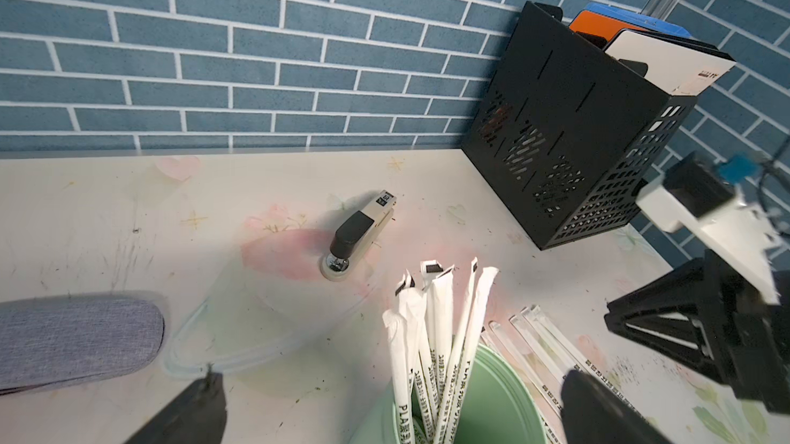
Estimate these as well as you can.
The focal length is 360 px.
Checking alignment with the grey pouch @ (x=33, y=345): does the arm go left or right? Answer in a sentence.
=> With the gripper as reference, the grey pouch @ (x=33, y=345) sits to the left.
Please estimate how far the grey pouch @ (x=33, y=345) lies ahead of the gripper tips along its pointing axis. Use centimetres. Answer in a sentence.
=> Along the tool axis, the grey pouch @ (x=33, y=345) sits beyond the tool tip by 14.0 centimetres.
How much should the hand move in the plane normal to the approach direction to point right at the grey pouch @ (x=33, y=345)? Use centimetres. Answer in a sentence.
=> To center the grey pouch @ (x=33, y=345) on the tool axis, the gripper moves 28.9 centimetres to the left and 15.5 centimetres down.
